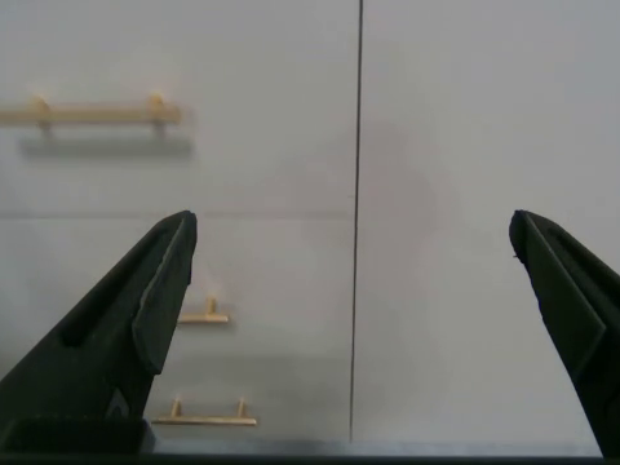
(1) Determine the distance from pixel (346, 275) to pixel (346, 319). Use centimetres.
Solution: roughly 7.5cm
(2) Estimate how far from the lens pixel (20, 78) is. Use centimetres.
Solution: 31.9cm or so.
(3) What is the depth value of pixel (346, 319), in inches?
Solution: Pixel (346, 319) sits about 19.7in away.
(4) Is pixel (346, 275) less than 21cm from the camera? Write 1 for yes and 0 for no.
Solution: 0
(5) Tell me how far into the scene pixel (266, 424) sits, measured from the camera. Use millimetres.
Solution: Somewhere near 690mm.
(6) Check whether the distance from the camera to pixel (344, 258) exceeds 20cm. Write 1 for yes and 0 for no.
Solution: 1
